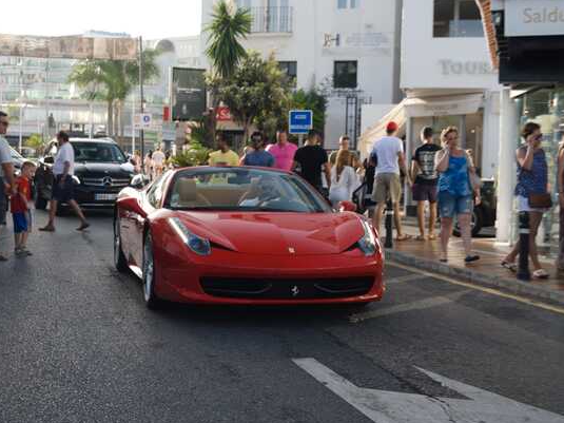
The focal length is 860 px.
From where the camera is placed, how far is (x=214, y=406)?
4340 mm

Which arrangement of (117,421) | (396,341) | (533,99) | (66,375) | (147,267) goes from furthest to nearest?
(533,99)
(147,267)
(396,341)
(66,375)
(117,421)

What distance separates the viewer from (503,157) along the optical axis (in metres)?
14.5

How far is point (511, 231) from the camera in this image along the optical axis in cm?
1350

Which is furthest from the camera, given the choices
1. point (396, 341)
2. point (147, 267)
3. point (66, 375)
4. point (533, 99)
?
point (533, 99)

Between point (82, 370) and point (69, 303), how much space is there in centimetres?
249

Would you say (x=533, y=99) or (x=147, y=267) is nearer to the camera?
(x=147, y=267)

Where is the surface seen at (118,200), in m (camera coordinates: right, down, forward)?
(-1.81, -0.12, 9.44)

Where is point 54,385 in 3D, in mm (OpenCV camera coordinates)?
(-1264, 966, 4728)

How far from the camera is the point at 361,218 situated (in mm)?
7409

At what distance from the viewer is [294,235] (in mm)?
6716

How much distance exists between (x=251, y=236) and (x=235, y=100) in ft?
107

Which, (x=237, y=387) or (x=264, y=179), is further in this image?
(x=264, y=179)

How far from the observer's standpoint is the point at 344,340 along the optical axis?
6062 millimetres

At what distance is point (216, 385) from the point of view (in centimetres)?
476

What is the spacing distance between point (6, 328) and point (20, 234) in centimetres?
522

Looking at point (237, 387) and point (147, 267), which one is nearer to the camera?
point (237, 387)

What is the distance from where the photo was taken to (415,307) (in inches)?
304

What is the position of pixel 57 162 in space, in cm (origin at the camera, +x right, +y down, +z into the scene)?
(-395, -85, 1498)

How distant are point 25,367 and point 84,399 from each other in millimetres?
853

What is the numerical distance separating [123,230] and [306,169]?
5104 millimetres

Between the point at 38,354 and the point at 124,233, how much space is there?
341cm

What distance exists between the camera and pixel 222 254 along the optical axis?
21.2 ft
